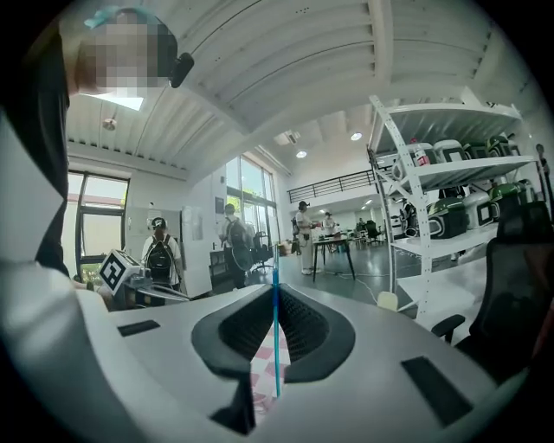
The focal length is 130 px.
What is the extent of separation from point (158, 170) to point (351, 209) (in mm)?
7514

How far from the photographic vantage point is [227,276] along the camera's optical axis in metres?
3.140

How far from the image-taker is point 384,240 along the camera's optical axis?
188.59 inches

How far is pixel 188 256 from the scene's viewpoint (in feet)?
6.927

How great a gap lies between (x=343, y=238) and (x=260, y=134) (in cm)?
234.0

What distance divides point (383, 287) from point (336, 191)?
5615mm

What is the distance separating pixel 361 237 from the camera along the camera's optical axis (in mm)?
4810

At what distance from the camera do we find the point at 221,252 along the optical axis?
3166mm

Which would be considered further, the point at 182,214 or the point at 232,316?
the point at 182,214

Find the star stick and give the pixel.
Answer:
(275,346)

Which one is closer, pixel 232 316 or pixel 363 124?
pixel 232 316

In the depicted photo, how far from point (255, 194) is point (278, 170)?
2.155 meters

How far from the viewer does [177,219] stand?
2.060 meters

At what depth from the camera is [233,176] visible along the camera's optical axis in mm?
4472

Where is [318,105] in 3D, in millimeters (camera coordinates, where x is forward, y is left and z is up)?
(1246, -506, 1406)

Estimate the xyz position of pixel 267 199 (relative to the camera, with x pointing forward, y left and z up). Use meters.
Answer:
(6.038, 0.444, 0.982)

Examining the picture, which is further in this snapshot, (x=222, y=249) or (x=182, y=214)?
(x=222, y=249)

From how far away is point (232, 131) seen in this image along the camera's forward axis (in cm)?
181.4
